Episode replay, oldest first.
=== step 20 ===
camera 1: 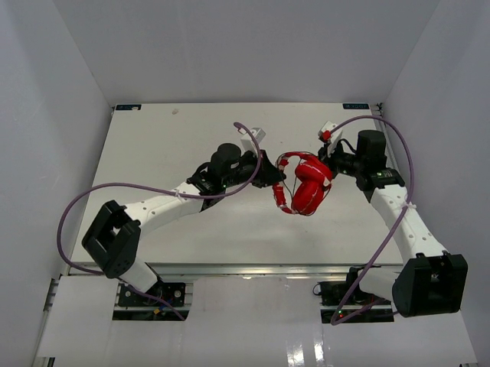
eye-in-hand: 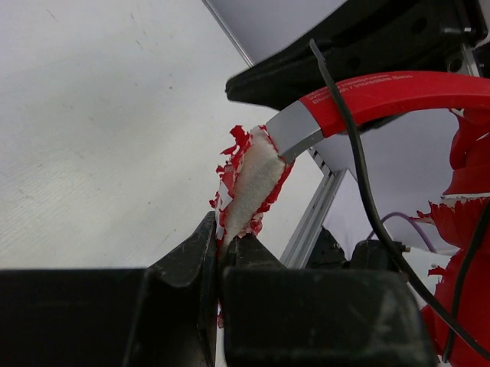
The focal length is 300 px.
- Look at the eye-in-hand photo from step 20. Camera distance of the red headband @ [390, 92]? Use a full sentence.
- Judging by eye, the red headband @ [390, 92] is 9.0 centimetres from the camera.
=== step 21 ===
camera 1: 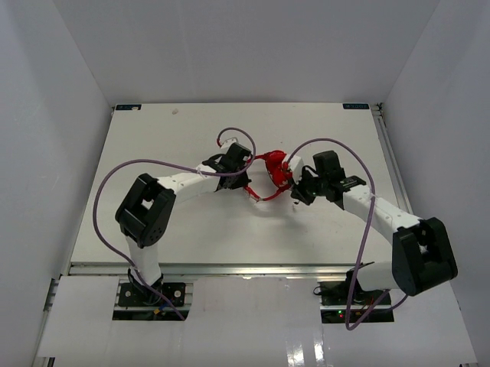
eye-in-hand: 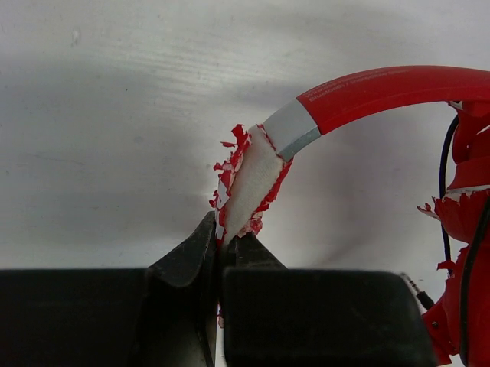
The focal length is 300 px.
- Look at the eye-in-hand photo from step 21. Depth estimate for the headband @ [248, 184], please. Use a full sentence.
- The camera sees the headband @ [248, 184] at a depth of 9.6 centimetres.
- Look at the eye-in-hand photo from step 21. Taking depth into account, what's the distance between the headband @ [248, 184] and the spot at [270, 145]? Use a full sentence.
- A string stretched from the headband @ [248, 184] to the spot at [270, 145] would measure 1.4 centimetres.
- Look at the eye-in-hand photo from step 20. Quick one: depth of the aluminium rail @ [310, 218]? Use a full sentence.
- The z-distance from the camera to the aluminium rail @ [310, 218] is 54.4 centimetres.
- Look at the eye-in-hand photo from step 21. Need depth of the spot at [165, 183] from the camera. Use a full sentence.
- Judging by eye, the spot at [165, 183] is 16.7 centimetres from the camera.
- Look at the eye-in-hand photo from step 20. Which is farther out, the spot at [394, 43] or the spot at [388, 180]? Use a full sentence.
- Of the two, the spot at [394, 43] and the spot at [388, 180], the farther is the spot at [388, 180].
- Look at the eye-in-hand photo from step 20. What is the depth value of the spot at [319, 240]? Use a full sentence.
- The spot at [319, 240] has a depth from the camera of 53.2 centimetres.
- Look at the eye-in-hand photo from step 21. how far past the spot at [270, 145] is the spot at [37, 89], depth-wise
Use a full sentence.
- Behind the spot at [270, 145], at a greater camera distance, sits the spot at [37, 89], by 4.3 centimetres.
